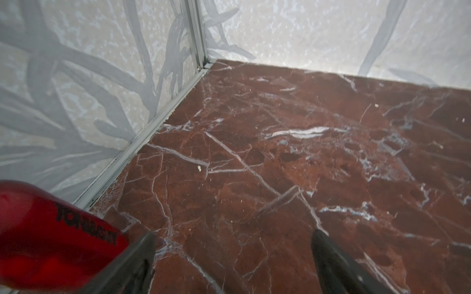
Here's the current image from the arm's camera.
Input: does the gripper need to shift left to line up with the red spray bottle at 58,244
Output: Yes
